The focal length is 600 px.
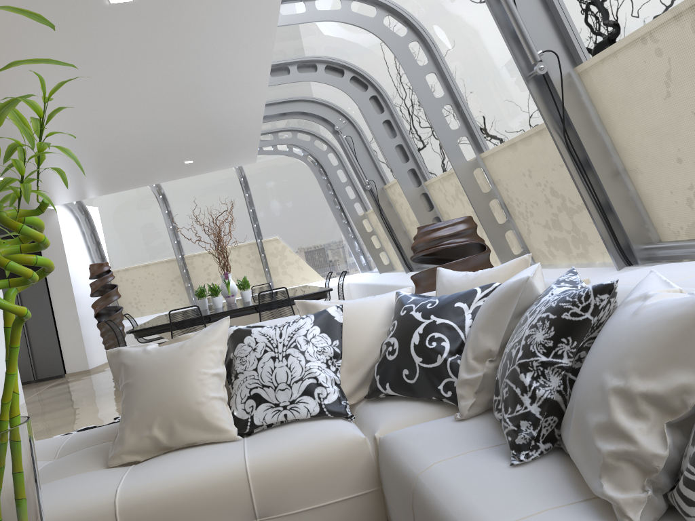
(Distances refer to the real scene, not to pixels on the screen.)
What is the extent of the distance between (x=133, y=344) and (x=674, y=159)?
10.3 m

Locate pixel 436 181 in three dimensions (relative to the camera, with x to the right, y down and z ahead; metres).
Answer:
(0.91, -0.82, 6.21)

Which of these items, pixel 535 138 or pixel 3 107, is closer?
pixel 3 107

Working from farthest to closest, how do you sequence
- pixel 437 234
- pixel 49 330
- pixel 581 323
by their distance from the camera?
1. pixel 49 330
2. pixel 437 234
3. pixel 581 323

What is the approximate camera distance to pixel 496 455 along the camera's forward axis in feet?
5.66

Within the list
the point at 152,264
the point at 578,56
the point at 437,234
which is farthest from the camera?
the point at 152,264

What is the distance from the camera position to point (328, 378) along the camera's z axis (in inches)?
99.9

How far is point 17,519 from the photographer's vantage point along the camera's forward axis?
1098 mm

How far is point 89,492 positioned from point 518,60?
3074 millimetres

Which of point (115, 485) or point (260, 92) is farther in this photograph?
point (260, 92)

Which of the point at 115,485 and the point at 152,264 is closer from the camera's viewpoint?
the point at 115,485

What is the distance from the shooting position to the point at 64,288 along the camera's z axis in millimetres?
10463

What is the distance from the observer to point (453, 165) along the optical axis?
198 inches

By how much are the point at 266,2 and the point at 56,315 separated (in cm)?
832

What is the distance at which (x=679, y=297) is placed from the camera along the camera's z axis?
1.40 meters

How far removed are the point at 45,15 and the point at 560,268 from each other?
3.74m

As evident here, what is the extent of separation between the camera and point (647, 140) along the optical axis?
10.5ft

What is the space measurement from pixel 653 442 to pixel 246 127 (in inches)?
265

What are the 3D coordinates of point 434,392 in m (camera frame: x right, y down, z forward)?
(0.34, 0.52, 2.36)

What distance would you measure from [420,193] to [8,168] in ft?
18.7

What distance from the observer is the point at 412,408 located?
2.38 metres

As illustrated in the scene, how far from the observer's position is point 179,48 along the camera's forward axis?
452 centimetres

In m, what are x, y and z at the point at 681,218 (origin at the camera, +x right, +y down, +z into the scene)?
(1.81, -0.23, 3.27)
